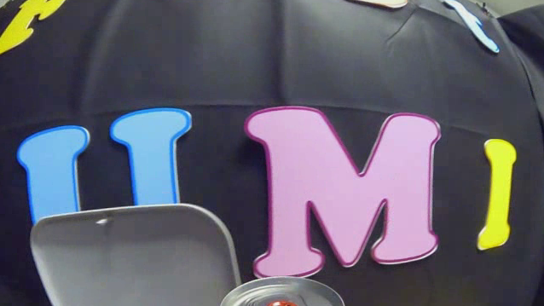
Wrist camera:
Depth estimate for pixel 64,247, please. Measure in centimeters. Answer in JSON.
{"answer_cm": 16.2}
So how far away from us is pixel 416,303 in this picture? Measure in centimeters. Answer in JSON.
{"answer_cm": 42.7}
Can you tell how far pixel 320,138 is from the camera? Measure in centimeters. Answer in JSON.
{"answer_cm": 43.1}
